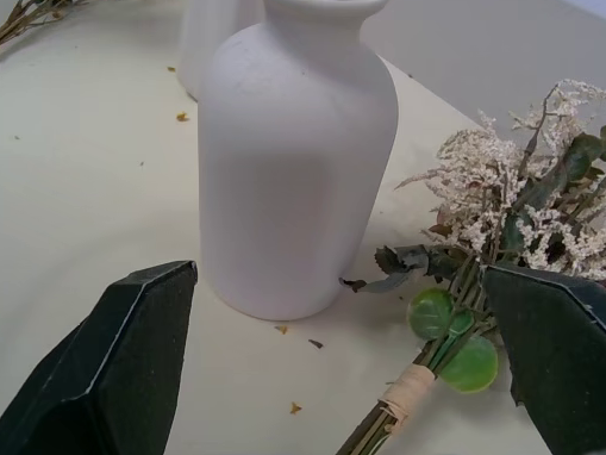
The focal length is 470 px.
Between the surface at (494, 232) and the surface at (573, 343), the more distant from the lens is the surface at (494, 232).
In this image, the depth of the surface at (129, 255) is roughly 9.2 inches.
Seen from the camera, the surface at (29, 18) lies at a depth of 14.6 inches.
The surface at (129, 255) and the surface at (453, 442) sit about 6.8 inches from each other.
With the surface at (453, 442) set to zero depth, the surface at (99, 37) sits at 7.3 inches.
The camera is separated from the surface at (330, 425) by 7.6 inches.
